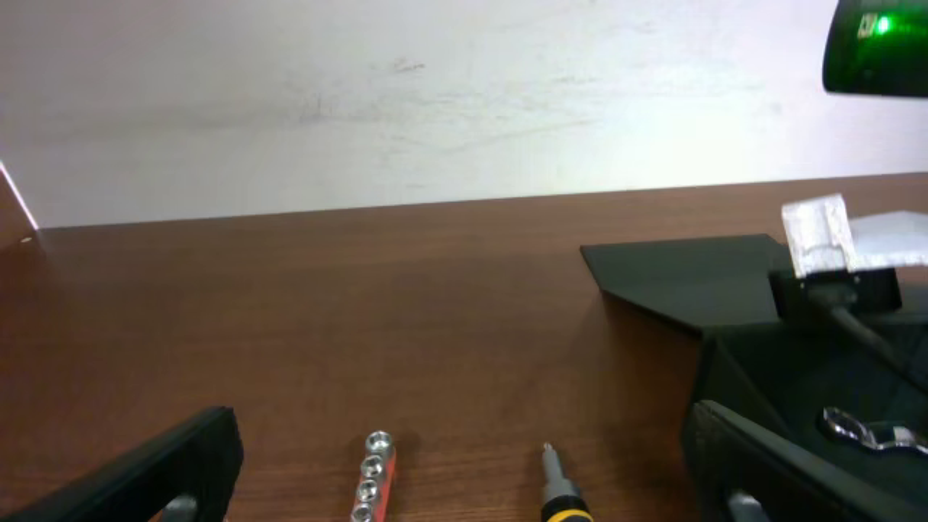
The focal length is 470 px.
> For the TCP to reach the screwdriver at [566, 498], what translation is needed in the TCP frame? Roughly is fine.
5cm to the right, then 14cm down, then 9cm forward
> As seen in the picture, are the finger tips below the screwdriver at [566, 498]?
no
